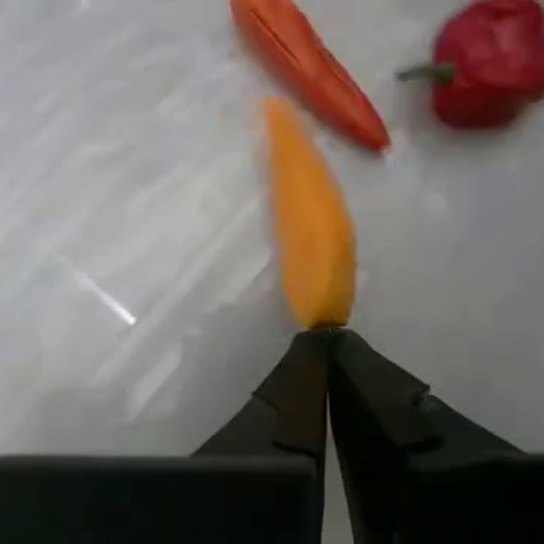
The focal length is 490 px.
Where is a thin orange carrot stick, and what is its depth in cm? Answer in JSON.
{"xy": [307, 212], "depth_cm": 11.4}
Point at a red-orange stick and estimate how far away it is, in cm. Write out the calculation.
Location: (312, 68)
Edge pixels: (288, 89), (333, 55)
Size in pixels = √((333 − 288)² + (89 − 55)²) = 56 px
Physical size ≈ 1.4 cm
Depth = focal length × physical size ÷ size in pixels = 490 × 1.4 ÷ 56 = 12.2 cm
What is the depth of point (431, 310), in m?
0.127
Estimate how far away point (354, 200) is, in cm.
13.0
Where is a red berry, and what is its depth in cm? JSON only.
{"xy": [490, 64], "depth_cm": 11.7}
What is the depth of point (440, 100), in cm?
12.6
